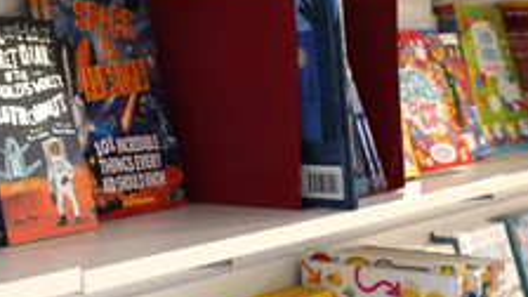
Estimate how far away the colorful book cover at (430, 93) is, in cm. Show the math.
Endpoints: (399, 32), (446, 169)
Actual size ≈ 25.9 cm
Apparent size = √((446 - 399)² + (169 - 32)²) = 145 px
Focal length ≈ 1090 px
Distance = focal length · actual size / apparent size = 1090 · 25.9 / 145 = 194.7 cm
